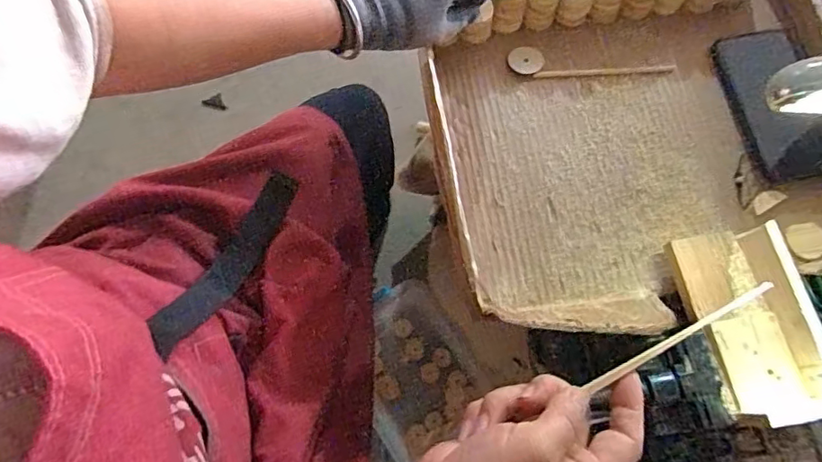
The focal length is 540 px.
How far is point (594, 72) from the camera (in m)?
0.57
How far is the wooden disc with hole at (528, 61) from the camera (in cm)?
56.2
